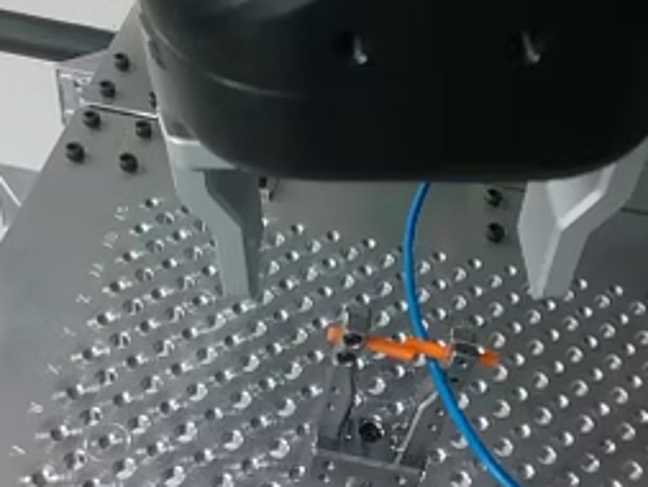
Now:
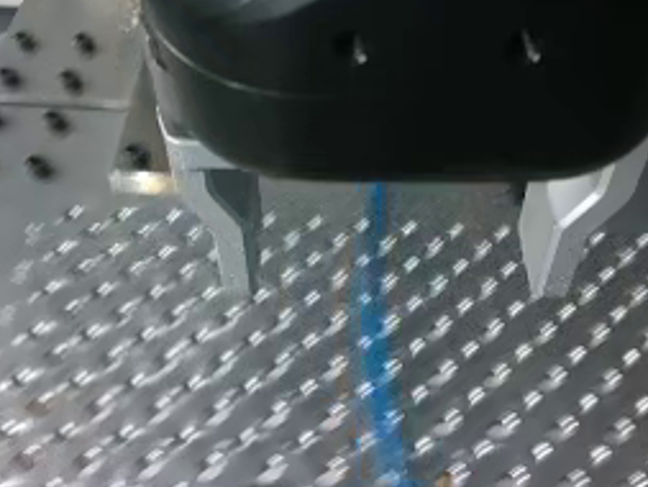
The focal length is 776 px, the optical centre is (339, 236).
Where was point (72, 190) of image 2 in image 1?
[153, 185]
